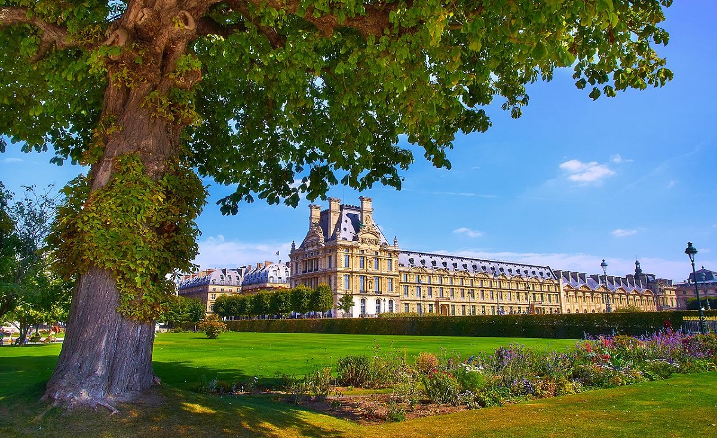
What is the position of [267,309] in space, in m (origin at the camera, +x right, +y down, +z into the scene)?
(-14.70, 14.51, 77.19)

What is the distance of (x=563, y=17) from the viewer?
17.4 ft

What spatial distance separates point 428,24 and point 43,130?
7795 mm

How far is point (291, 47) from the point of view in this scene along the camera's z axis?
7.21m

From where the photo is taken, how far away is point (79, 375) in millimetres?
5570

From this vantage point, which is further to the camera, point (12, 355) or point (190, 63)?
point (12, 355)

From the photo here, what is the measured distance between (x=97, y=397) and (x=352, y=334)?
134 ft

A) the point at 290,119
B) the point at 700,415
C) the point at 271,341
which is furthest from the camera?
the point at 271,341

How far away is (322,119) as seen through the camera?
31.2ft

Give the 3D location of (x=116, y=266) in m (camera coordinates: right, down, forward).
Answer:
(-3.00, 0.59, 5.92)

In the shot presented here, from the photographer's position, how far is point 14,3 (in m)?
7.31

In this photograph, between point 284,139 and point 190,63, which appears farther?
point 284,139

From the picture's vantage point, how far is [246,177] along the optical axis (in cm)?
1009

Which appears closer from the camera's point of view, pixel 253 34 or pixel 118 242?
pixel 118 242

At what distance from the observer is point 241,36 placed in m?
7.36

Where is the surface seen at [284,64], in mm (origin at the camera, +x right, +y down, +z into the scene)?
(-1180, -2450, 7590)

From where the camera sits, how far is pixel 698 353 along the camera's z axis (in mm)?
13398

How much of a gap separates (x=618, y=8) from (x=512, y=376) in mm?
6868

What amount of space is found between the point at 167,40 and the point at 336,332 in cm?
4424

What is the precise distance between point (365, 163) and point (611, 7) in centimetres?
537

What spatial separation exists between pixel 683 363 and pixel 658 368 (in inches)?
64.1

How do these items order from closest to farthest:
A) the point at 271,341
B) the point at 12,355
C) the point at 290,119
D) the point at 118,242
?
the point at 118,242, the point at 290,119, the point at 12,355, the point at 271,341

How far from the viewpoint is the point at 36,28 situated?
748 cm
